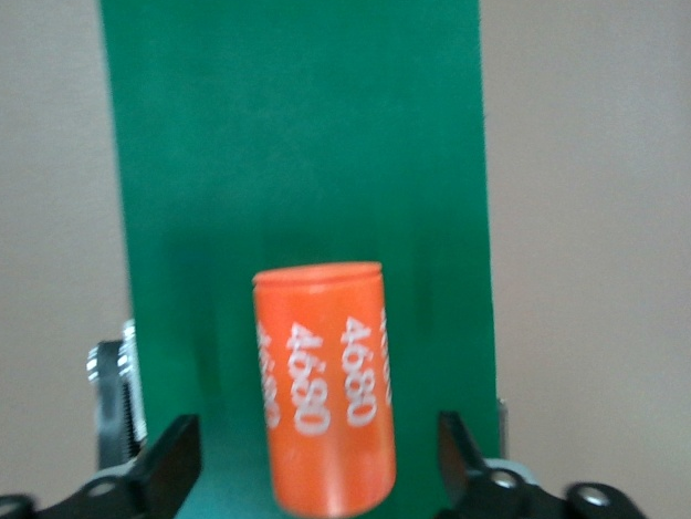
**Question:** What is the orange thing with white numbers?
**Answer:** A cylinder, like a battery cell

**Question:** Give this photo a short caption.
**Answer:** Orange 4680 cylinder against a green surface

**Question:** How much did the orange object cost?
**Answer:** I can't tell its price from the photo.

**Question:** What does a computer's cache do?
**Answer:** It keeps frequently used data close at hand so it can be accessed faster.

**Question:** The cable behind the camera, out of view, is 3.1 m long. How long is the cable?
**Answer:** 3.1 m

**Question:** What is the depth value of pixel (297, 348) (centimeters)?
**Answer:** 13.3

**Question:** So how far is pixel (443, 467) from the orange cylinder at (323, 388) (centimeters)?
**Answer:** 4.9

